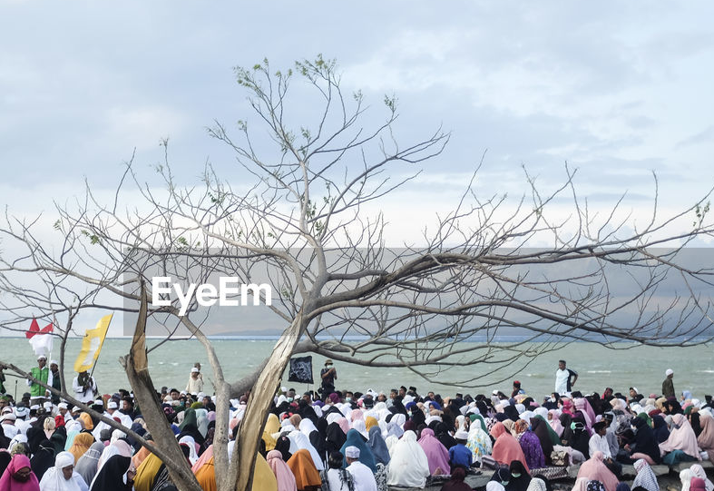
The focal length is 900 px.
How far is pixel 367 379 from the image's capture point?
5316cm

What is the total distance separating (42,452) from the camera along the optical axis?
8.18 m

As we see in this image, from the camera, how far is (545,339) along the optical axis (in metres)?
4.33

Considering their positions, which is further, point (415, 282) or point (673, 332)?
point (415, 282)

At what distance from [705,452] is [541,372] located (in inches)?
1936

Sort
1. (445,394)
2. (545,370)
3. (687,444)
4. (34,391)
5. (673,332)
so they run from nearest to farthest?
(673,332) → (687,444) → (34,391) → (445,394) → (545,370)

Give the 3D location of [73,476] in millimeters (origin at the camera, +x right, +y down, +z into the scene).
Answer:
(-2133, 1739, 6530)

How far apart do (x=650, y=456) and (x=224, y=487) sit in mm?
10186

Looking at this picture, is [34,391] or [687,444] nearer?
[687,444]

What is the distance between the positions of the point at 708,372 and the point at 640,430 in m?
52.9

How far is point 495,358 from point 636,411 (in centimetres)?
1213

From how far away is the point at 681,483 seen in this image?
11.5 meters

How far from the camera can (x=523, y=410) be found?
1561 cm

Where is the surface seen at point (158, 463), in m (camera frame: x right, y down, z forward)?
(-1.60, 1.75, 7.04)

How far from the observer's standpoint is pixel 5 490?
644cm

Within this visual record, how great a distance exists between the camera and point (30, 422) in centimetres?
1113

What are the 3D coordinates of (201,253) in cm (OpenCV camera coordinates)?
(-93, 5, 530)

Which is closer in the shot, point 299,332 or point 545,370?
point 299,332

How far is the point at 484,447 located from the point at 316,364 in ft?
188

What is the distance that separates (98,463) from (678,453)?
8837mm

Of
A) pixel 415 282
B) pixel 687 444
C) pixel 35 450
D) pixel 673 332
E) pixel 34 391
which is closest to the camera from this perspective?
pixel 673 332

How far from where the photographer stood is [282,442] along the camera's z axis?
892 cm

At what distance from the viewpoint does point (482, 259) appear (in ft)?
13.7
